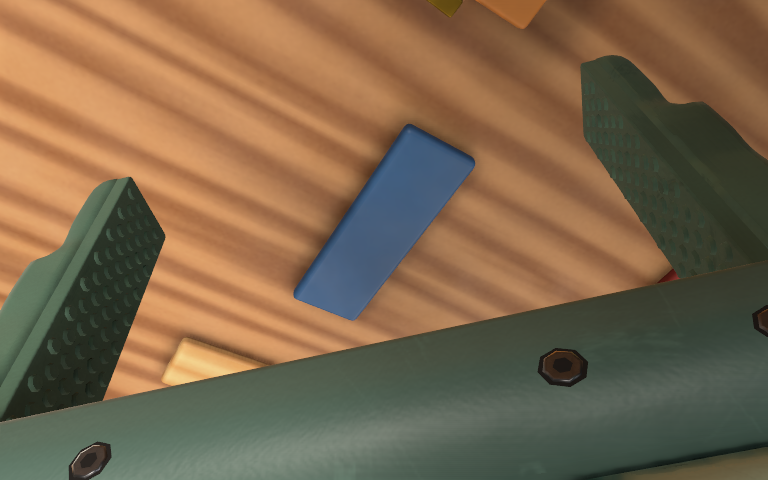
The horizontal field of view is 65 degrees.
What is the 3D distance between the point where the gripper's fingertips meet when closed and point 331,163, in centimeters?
14.3

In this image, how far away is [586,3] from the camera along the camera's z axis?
252mm

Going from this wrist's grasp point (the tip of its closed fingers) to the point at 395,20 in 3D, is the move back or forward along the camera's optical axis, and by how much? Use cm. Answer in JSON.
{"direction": "forward", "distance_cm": 10.1}

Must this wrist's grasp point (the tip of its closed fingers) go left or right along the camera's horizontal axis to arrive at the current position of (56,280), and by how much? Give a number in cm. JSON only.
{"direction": "left", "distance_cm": 5.8}

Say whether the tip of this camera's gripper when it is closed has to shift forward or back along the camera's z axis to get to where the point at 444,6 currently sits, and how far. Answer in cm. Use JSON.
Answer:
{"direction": "forward", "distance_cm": 4.4}

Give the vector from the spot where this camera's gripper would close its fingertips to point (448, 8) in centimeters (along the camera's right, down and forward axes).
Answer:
(2.7, -5.4, 4.5)

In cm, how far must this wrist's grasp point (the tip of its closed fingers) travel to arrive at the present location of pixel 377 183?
14.0

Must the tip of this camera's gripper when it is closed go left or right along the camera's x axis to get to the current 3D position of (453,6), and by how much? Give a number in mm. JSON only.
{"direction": "right", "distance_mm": 29}

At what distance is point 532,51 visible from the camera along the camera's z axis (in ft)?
0.865

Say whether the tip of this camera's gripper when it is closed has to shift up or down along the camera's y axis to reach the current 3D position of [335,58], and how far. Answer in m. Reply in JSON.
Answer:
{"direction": "up", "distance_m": 0.057}

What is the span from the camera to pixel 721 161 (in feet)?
0.322

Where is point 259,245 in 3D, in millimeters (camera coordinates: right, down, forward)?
(-66, 3, 319)

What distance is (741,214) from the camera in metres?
0.088

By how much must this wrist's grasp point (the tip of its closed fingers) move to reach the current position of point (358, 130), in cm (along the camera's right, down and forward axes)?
(-0.5, -3.0, 13.1)

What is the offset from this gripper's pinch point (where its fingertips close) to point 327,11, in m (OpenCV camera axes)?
(-0.017, -0.073, 0.098)

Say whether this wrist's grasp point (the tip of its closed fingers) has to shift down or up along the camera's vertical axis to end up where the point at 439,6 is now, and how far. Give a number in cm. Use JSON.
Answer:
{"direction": "up", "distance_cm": 5.4}

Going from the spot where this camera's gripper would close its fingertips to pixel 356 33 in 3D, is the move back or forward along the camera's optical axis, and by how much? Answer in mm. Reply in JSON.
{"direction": "forward", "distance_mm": 104}
